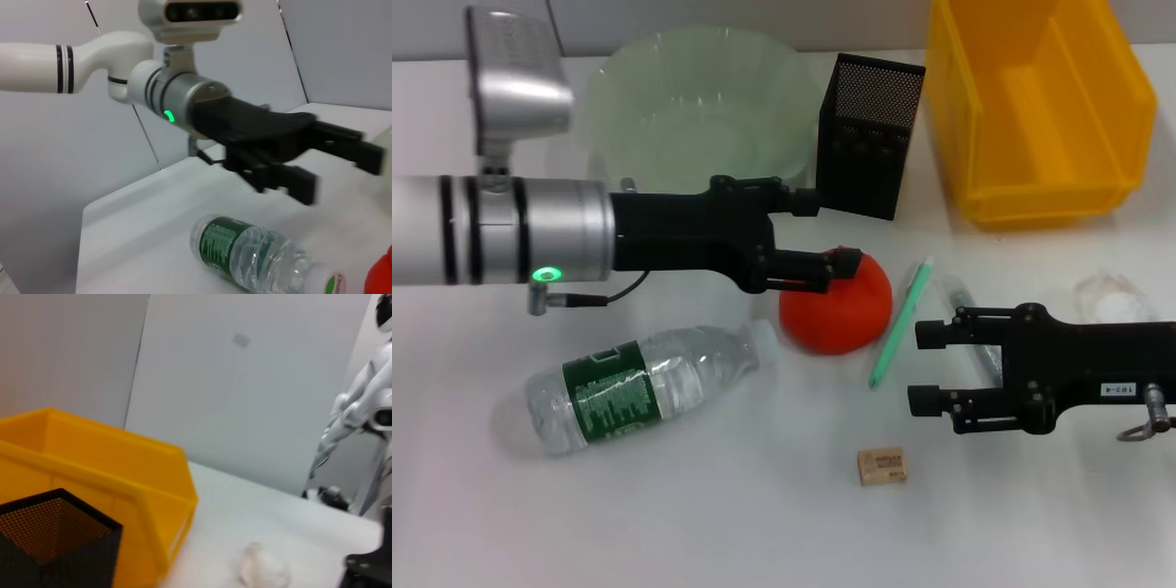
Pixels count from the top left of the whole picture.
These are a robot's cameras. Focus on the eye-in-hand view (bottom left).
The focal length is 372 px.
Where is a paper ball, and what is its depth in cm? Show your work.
Pixel: (263, 569)
Opposite edges: (239, 565), (287, 565)
Size in the image = 287 - 239 = 48 px
Actual size: about 5.4 cm
Depth = focal length * actual size / size in the image = 372 * 5.4 / 48 = 41.9 cm
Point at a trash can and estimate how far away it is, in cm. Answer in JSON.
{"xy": [110, 477], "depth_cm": 32.9}
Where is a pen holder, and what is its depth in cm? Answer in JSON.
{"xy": [54, 545], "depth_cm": 32.2}
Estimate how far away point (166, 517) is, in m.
0.45
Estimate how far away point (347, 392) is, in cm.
233.6
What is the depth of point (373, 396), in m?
1.71
